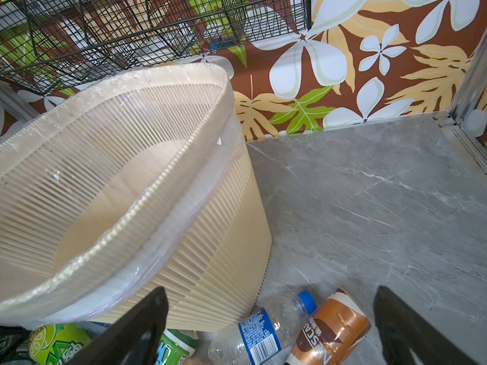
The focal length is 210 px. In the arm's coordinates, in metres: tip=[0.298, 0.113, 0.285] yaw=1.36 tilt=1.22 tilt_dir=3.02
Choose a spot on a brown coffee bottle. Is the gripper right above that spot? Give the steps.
Brown coffee bottle: pixel (330, 335)
Going straight down, the gripper lands at: (310, 350)
Gap right in the image ≈ 0.027 m
Gap up in the image ≈ 0.012 m
Image right, in the arm's axes = (cos(yaw), sin(yaw)) = (cos(1.36), sin(1.36)) = (0.209, 0.978)
Image up, in the arm's axes = (-sin(yaw), cos(yaw)) = (-0.978, 0.209)
Move = gap right * image right + gap up * image up = 0.027 * (0.209, 0.978) + 0.012 * (-0.978, 0.209) = (-0.006, 0.029) m
Goal = tip + move = (0.298, 0.113) + (-0.006, 0.029) = (0.292, 0.142) m
Length of the move = sqrt((-0.006)^2 + 0.029^2) = 0.030 m
Lined up (within 0.02 m)? 0.030 >= 0.02, so no
